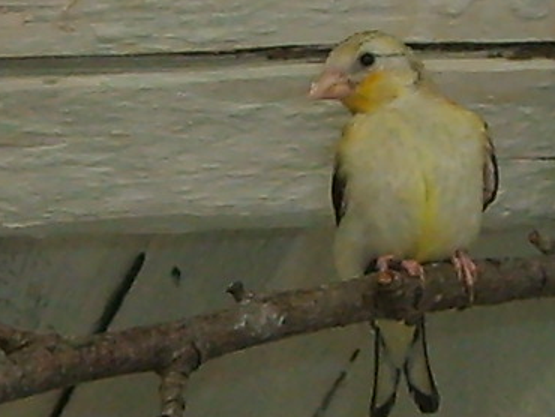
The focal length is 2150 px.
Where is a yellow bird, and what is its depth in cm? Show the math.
Pixel: (402, 189)
Opposite edges: (393, 36), (423, 411)
Apparent span = sqrt((423 - 393)^2 + (411 - 36)^2) = 376 px
Real span ≈ 11.8 cm
Depth = focal length * real span / apparent span = 2150 * 11.8 / 376 = 67.5 cm
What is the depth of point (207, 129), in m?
0.673
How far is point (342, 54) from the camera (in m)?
0.656
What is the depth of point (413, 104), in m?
0.680
